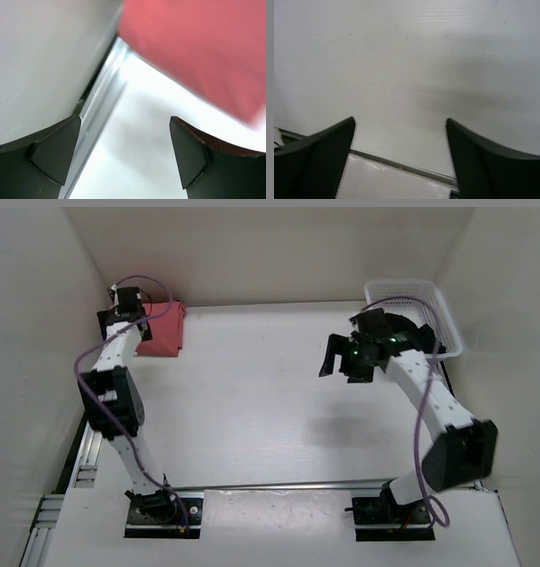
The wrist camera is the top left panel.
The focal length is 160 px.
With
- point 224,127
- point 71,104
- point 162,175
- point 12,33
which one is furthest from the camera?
point 71,104

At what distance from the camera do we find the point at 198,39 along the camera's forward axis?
219 mm

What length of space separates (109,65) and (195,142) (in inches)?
10.57

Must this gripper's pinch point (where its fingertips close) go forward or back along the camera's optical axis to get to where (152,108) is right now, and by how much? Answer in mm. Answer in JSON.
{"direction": "forward", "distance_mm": 138}

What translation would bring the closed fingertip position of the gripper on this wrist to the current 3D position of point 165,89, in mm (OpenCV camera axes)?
(66, -36, 129)

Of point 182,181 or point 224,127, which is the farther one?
point 224,127

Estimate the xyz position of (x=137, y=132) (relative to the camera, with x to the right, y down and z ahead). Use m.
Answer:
(0.014, 0.057, 0.300)

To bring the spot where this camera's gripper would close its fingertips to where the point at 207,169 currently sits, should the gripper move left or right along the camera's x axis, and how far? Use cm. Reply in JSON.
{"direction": "right", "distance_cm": 4.2}

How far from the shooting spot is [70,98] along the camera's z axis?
14.20 inches

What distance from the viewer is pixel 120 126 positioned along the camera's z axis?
312 millimetres

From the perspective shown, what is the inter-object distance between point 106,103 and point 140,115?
0.249 ft

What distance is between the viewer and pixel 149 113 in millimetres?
291

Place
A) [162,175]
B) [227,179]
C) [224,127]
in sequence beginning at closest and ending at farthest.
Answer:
[227,179]
[224,127]
[162,175]

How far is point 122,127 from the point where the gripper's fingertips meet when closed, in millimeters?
165

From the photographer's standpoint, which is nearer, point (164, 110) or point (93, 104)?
point (164, 110)

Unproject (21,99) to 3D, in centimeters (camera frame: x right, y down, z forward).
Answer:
(-17.0, -0.2, 25.5)

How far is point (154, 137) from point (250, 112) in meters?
0.148

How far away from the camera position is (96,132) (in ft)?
1.109

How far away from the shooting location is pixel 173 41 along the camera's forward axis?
0.757 ft

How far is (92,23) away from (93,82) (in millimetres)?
127

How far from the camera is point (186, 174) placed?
105mm

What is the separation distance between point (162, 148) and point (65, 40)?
9.47 inches

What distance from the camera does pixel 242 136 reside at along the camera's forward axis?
24.0 centimetres

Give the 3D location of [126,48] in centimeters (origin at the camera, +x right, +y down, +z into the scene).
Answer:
(-0.6, -10.1, 31.1)

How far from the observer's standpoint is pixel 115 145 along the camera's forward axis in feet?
1.040

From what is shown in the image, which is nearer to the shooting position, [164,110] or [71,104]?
[164,110]

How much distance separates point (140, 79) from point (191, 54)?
99mm
